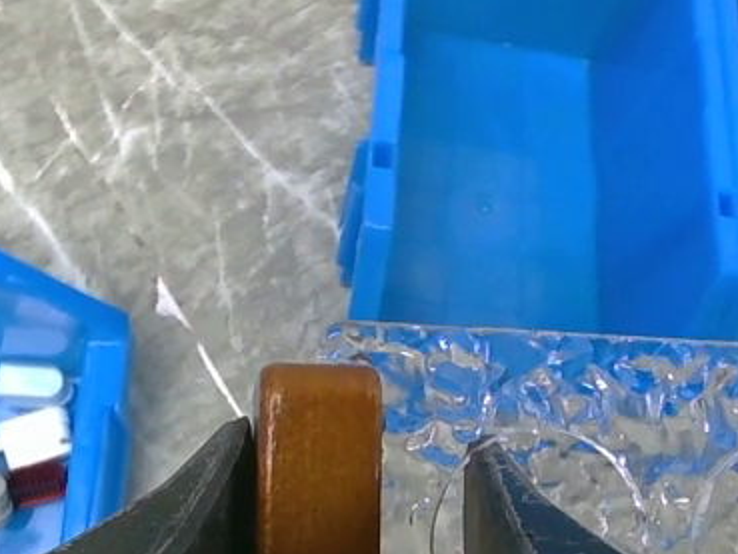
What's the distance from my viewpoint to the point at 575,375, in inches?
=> 6.2 in
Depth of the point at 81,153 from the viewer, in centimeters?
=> 40.7 cm
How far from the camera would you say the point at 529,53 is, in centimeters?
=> 47.3 cm
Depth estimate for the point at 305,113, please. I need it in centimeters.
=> 43.7 cm
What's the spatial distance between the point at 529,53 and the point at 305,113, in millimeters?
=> 141 mm
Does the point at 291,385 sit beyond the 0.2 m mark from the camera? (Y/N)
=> N
